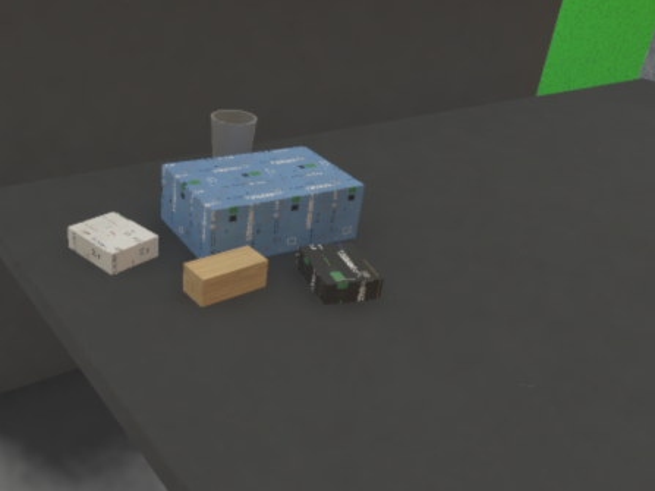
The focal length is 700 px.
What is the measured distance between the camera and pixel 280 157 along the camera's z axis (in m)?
0.973

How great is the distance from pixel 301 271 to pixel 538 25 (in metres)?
1.611

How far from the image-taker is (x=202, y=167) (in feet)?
2.979

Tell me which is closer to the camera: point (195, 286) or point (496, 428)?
point (496, 428)

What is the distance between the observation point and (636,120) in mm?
1645

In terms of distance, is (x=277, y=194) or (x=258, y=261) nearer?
(x=258, y=261)

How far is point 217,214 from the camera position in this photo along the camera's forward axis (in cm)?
81.1

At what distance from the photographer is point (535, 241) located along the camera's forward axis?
3.372 ft

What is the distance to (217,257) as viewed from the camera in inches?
31.42

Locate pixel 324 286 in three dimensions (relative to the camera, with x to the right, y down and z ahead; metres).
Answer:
(-0.005, 0.046, 0.797)

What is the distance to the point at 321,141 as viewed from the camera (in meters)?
1.283

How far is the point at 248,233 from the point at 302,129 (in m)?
0.913

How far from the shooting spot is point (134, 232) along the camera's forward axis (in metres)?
0.836

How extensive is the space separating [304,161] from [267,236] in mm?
150

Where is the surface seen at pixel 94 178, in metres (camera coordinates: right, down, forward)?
(-0.349, -0.101, 1.024)

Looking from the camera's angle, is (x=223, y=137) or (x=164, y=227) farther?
(x=223, y=137)

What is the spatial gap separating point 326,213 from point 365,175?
0.275 meters
